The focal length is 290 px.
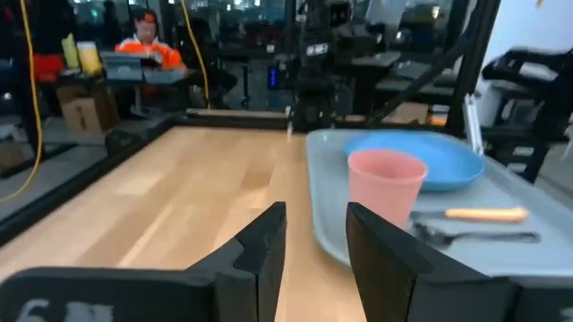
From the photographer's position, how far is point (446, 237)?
1.200 ft

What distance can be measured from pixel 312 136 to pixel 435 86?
584mm

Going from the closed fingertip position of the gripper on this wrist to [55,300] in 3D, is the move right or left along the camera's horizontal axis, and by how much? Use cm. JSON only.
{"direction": "left", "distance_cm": 4.0}

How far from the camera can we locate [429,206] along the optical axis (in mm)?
444

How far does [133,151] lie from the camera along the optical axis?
0.619 meters

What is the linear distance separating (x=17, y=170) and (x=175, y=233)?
3613mm

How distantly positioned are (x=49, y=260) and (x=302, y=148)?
485mm

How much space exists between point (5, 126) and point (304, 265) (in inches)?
157.33

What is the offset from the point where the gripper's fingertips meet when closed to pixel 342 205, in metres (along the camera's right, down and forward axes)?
(0.072, 0.044, 0.335)

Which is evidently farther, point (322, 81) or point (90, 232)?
point (322, 81)

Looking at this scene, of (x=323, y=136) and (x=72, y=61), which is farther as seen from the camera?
(x=72, y=61)

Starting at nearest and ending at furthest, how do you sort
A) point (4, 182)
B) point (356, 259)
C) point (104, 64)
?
point (356, 259), point (104, 64), point (4, 182)

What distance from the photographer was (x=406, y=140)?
65.8 centimetres

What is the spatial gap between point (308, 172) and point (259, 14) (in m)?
2.847

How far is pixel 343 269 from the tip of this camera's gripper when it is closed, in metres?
0.243

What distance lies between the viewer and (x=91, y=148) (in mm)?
3517

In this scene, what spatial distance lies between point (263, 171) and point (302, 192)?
0.108 m

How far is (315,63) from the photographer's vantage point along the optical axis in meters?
0.556

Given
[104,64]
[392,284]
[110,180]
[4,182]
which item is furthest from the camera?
[4,182]

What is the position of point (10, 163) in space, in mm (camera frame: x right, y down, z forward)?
(-2791, -12, 2873)

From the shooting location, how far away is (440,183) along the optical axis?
1.501ft

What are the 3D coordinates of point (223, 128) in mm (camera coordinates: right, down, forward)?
(-184, -101, 814)

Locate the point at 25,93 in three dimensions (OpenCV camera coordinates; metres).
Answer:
(-2.279, -0.615, 2.481)

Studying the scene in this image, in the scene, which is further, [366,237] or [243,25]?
[243,25]

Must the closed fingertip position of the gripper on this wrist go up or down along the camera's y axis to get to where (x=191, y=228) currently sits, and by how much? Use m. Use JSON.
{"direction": "down", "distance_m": 0.067}

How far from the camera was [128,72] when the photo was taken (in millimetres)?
2328

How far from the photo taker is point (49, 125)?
11.488 feet
